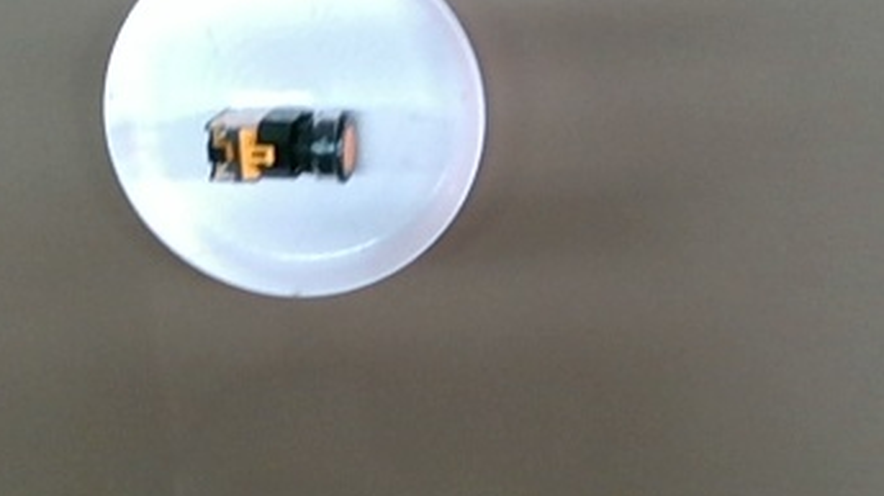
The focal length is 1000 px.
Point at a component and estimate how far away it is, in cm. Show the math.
Location: (253, 145)
Edge pixels: (209, 145), (358, 145)
Span in pixels = 358 - 209 = 149 px
True span ≈ 7.1 cm
Depth = focal length × true span / span in pixels = 1000 × 7.1 / 149 = 47.7 cm
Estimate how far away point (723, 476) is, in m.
0.571
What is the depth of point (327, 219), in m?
0.517
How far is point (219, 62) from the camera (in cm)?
49.3
